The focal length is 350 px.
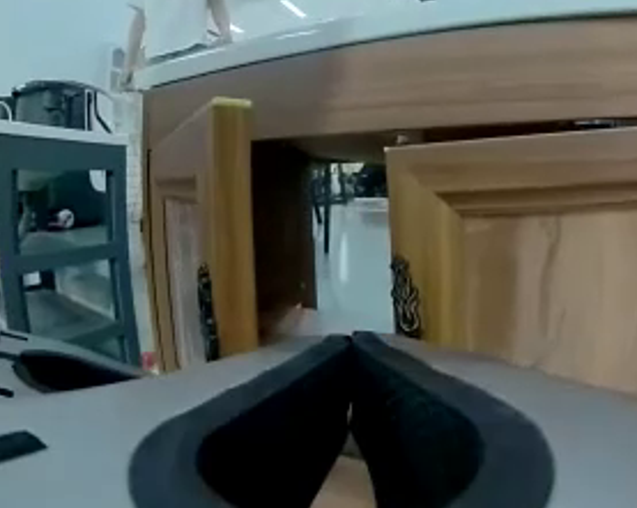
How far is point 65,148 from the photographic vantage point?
0.788 metres

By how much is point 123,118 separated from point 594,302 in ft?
13.815

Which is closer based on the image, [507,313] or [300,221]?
[507,313]

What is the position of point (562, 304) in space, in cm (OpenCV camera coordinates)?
(16.5, 4.3, 21.1)

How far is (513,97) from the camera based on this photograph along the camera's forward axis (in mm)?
189

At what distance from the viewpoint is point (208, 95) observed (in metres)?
0.302

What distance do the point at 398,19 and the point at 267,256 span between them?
1.446 feet

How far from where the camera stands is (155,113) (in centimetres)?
34.0

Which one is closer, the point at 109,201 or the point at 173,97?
the point at 173,97

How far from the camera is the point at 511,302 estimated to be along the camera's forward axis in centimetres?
22.7

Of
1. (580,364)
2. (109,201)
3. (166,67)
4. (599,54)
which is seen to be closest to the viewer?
(599,54)

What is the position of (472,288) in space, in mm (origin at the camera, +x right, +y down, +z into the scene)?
(108, 28, 237)

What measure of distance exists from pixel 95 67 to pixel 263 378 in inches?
162.79

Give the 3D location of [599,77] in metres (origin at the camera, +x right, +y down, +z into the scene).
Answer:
(0.182, -0.104, 0.160)

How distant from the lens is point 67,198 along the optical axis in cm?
207.6

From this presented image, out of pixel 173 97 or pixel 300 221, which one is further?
pixel 300 221

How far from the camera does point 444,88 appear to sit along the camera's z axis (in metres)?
0.208

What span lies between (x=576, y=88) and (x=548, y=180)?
0.065 m

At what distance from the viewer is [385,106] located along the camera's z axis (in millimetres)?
231

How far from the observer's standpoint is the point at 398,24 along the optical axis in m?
0.207

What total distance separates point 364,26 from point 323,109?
0.073m

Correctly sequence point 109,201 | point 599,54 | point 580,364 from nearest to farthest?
point 599,54
point 580,364
point 109,201

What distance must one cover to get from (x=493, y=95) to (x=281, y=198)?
17.83 inches
